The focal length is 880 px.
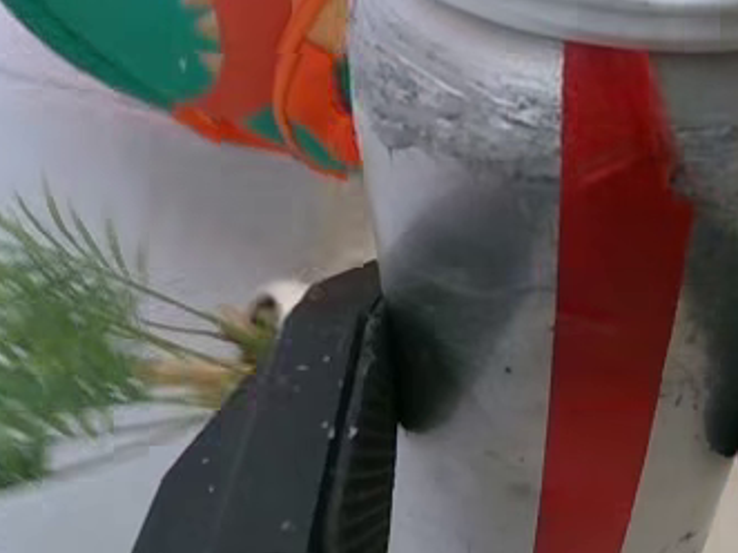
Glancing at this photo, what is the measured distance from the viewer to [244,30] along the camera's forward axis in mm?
482

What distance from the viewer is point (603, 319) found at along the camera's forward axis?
6.8 cm

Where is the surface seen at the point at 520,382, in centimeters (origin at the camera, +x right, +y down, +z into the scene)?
(1.3, 0.9, 7.5)

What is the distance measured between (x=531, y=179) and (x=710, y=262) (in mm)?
16

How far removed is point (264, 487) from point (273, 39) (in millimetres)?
440

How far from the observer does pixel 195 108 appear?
52.5 centimetres

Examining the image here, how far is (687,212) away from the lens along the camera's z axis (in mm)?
62

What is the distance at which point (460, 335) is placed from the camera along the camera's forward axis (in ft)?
0.25

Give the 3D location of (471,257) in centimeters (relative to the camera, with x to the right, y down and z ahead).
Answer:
(0.8, -0.2, 7.0)

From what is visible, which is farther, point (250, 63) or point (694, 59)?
point (250, 63)

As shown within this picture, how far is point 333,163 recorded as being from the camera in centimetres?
53.0

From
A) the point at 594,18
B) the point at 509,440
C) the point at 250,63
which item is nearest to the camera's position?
the point at 594,18

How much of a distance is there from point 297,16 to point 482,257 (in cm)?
42.3

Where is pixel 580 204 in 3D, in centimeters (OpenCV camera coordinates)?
(1.5, -0.5, 6.2)

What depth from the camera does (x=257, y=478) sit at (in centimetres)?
6.7

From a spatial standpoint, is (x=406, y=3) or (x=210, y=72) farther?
(x=210, y=72)

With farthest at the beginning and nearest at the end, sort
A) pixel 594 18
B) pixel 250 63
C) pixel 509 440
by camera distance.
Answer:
1. pixel 250 63
2. pixel 509 440
3. pixel 594 18

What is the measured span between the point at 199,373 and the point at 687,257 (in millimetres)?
389

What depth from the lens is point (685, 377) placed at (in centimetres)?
7.3

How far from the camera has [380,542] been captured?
0.08m

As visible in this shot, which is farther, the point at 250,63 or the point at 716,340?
the point at 250,63

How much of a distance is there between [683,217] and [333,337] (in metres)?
0.03
